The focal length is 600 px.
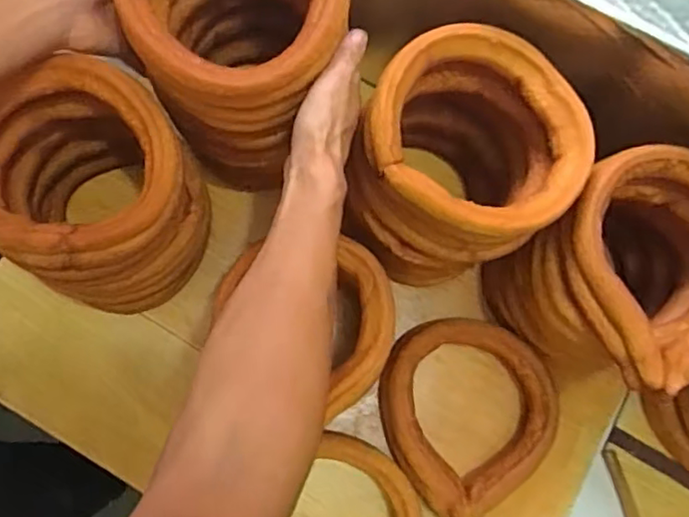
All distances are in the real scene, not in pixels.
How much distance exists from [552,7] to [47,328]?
2.082 feet

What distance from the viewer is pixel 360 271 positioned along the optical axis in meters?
0.62

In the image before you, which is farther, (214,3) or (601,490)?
(601,490)

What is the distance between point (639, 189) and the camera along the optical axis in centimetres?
63.2

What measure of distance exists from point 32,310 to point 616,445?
718 millimetres

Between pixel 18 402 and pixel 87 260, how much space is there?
31.5cm

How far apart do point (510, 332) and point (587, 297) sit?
0.555 ft

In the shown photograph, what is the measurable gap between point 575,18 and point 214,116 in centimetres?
32.6

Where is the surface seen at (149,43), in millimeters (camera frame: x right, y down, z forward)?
(-154, -169, 452)

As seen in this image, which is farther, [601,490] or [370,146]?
[601,490]

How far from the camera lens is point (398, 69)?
0.53 meters

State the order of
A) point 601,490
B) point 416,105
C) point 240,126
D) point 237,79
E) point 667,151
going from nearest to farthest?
point 237,79
point 240,126
point 667,151
point 416,105
point 601,490

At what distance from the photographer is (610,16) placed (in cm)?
51.7

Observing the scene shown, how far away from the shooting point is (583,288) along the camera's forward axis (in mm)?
568

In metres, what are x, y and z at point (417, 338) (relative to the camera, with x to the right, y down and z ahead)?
(0.081, 0.091, 0.711)

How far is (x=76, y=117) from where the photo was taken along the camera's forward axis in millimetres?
559

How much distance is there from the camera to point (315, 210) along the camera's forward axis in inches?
17.47

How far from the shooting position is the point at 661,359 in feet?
1.78

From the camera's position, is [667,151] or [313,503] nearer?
[667,151]

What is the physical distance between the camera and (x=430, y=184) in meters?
0.52

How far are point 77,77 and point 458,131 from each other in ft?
1.43

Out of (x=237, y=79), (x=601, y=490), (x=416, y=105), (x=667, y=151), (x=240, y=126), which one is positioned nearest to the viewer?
(x=237, y=79)

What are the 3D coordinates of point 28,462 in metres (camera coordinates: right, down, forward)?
(-0.456, 0.294, 0.841)
